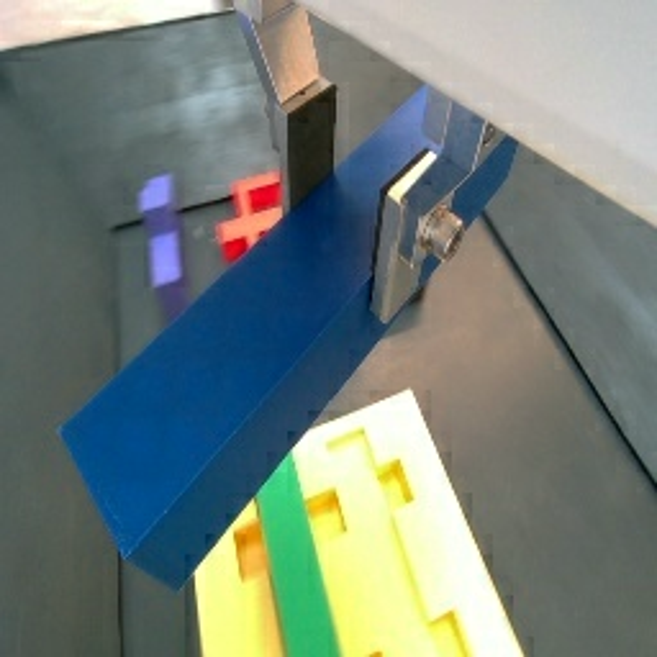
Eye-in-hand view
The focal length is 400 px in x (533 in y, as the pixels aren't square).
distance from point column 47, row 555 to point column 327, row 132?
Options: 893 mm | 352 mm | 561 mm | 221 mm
352 mm
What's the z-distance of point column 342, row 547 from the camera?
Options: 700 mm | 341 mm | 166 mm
341 mm
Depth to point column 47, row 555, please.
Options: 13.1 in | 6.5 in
13.1 in
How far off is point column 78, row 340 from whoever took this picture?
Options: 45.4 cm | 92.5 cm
45.4 cm
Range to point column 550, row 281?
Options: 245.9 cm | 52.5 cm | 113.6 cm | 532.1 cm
52.5 cm
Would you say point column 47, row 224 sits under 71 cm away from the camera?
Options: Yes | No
Yes
